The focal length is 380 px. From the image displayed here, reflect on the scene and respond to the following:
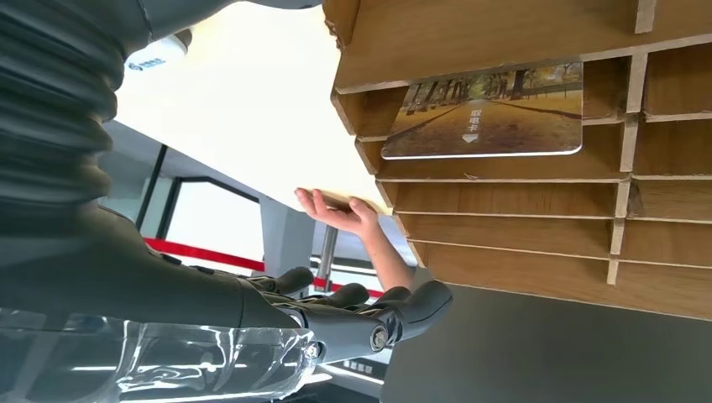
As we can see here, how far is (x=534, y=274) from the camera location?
0.198 m

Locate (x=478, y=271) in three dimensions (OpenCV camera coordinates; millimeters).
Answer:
(67, 40, 211)

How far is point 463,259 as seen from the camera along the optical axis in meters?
0.216

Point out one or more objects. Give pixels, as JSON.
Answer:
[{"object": "organizer", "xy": [520, 227]}, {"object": "room key card", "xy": [487, 113]}]

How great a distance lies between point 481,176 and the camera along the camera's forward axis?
0.152m

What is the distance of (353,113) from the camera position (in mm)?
152

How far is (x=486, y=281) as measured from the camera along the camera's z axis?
207 millimetres

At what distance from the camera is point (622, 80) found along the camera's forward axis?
117 mm

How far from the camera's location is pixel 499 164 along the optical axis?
15.1 centimetres

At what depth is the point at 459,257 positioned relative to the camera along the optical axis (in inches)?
8.54

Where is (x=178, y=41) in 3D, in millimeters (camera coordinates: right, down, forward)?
(-119, -104, 243)
